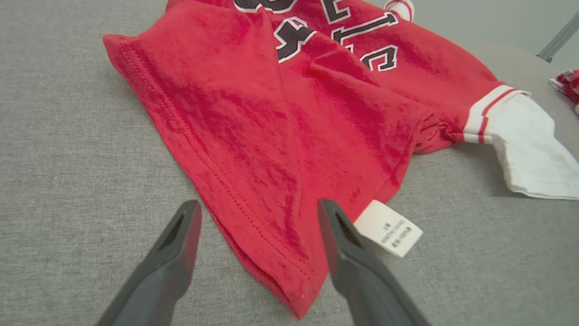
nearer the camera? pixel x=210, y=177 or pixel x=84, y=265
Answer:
pixel x=84, y=265
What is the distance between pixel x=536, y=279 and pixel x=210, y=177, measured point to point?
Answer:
roughly 8.4 inches
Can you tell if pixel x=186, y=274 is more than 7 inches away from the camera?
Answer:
no
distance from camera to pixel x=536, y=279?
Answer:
roughly 7.7 inches
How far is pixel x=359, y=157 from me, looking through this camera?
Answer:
roughly 7.7 inches
